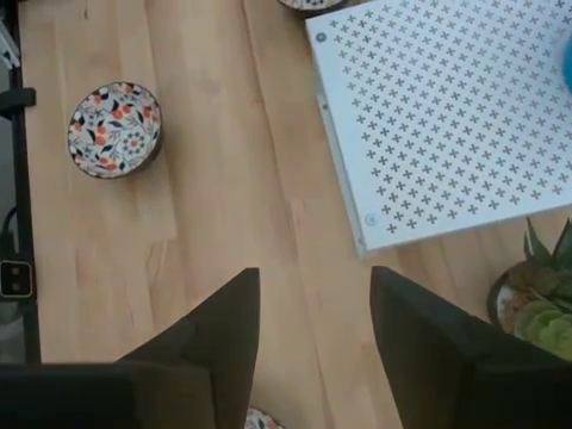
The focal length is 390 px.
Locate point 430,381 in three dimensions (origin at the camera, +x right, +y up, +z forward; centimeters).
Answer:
(2.7, -3.2, 7.3)

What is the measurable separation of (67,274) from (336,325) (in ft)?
1.12

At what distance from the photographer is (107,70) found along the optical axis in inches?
20.98

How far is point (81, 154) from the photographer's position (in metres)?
0.46

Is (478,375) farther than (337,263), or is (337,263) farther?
(337,263)

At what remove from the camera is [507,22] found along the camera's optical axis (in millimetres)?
329

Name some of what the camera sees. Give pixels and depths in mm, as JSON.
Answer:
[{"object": "small potted plant", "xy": [565, 297], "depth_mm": 323}]

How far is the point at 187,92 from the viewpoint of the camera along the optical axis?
510 millimetres

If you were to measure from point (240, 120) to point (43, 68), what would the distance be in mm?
311

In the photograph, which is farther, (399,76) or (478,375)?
(399,76)

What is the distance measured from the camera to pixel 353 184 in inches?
12.57

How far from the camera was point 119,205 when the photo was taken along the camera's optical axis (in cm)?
49.1

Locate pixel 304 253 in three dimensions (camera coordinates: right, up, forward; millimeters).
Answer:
(21, -45, 450)

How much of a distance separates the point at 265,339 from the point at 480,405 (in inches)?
15.71

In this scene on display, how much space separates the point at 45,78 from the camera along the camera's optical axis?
1.788ft

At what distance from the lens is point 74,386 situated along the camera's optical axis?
35 mm

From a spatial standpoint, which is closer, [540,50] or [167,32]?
[540,50]

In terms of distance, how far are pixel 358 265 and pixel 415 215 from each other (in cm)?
14.5
